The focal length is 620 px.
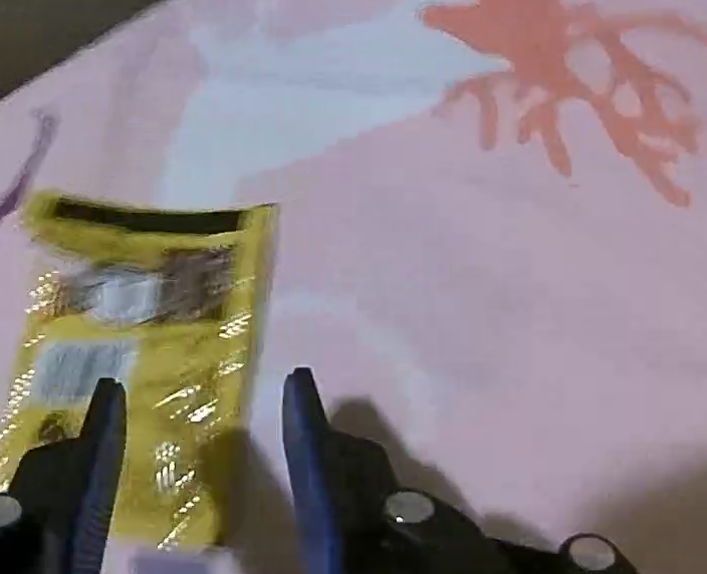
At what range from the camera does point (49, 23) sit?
45.3cm

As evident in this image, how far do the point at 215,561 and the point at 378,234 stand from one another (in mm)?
91

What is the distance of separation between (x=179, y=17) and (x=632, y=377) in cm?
23.2

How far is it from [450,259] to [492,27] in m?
0.08

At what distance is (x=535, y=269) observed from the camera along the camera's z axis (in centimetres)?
14.2

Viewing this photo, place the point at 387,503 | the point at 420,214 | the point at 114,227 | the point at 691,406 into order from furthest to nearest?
the point at 114,227 > the point at 420,214 > the point at 691,406 > the point at 387,503

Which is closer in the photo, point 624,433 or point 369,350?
point 624,433

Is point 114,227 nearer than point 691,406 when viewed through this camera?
No

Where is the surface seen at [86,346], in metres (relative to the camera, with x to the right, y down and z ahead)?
(-0.076, 0.018, 0.166)

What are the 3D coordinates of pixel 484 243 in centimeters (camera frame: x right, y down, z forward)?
(3.3, -1.0, 15.0)

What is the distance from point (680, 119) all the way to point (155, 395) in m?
0.16

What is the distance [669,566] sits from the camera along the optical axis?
0.340ft

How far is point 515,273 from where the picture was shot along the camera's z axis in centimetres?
14.4

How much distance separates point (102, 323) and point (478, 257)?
0.348 feet

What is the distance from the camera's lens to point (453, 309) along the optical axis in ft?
0.48

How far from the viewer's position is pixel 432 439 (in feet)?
0.43

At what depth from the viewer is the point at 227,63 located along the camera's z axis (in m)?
0.22

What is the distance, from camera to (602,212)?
0.468ft

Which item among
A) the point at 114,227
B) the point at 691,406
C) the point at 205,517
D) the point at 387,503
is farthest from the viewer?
the point at 114,227

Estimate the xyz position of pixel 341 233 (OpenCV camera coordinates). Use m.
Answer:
(-0.003, -0.014, 0.165)

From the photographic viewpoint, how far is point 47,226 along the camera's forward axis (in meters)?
0.17

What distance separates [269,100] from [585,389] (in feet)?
0.45

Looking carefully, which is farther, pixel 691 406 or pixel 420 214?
pixel 420 214
